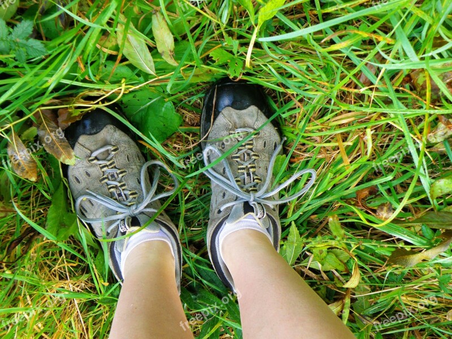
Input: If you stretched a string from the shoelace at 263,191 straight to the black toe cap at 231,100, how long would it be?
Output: 12.5 centimeters
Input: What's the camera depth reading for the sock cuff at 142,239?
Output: 51.7 centimeters
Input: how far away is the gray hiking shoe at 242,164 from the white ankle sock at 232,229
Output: 9.8 centimeters
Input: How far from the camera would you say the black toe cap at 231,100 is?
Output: 55.8 centimeters
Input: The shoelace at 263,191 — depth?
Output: 53.8 centimeters
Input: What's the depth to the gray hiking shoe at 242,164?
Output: 57.5 centimeters
